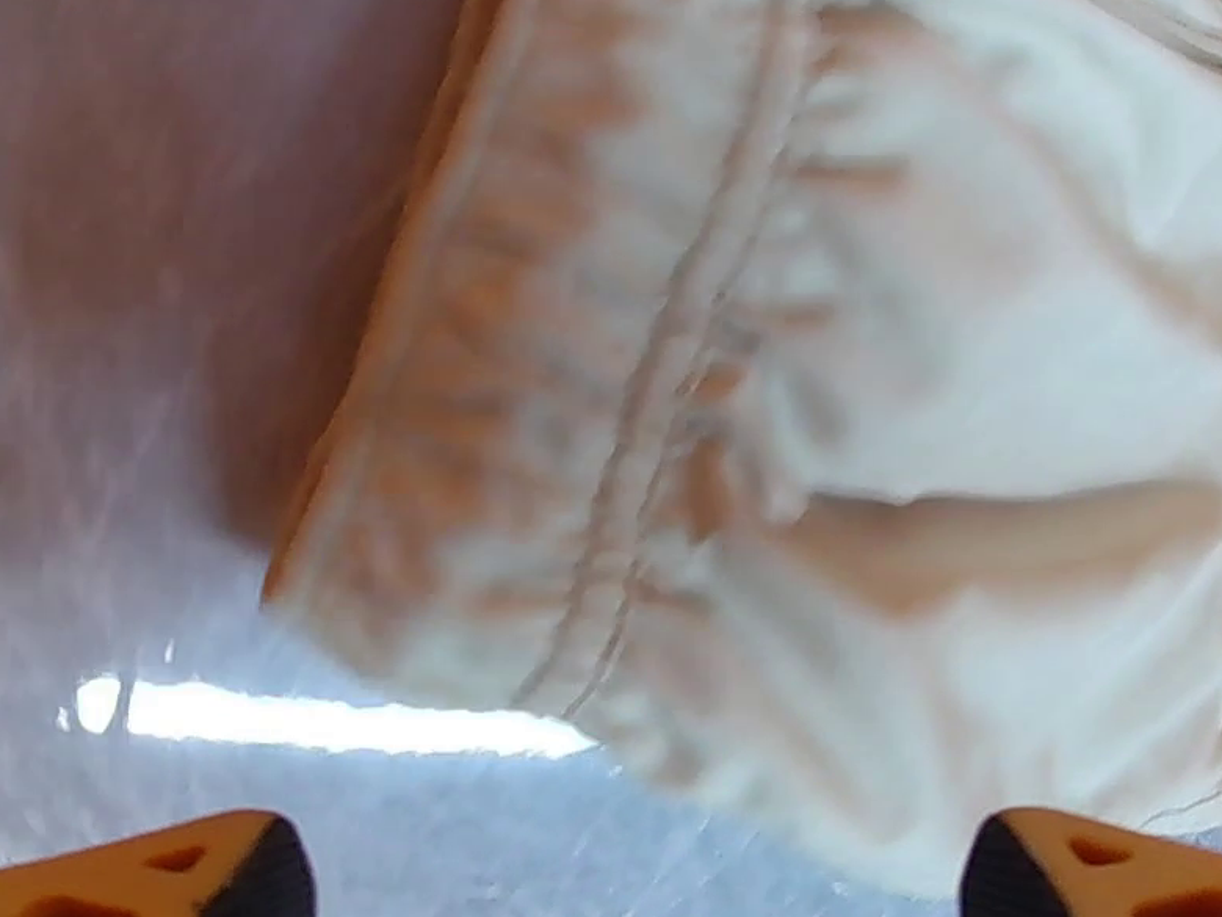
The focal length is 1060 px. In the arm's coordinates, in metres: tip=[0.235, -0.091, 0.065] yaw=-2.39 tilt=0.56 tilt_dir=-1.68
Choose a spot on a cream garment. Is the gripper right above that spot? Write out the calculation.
Cream garment: at (912, 118)
Going straight down, the gripper lands at: (392, 617)
Gap right in the picture ≈ 0.083 m
Gap up in the picture ≈ 0.069 m
Picture right, in the arm's axes = (cos(yaw), sin(yaw)) = (cos(-2.39), sin(-2.39)) = (-0.731, -0.683)
Picture up, in the arm's axes = (-sin(yaw), cos(yaw)) = (0.683, -0.731)
Move = gap right × picture right + gap up × picture up = 0.083 × (-0.731, -0.683) + 0.069 × (0.683, -0.731) = (-0.014, -0.107) m
Goal = tip + move = (0.235, -0.091) + (-0.014, -0.107) = (0.221, -0.198) m
Length of the move = √((-0.014)² + (-0.107)²) = 0.108 m
Lined up (within 0.02 m)? 0.108 ≥ 0.02, so no
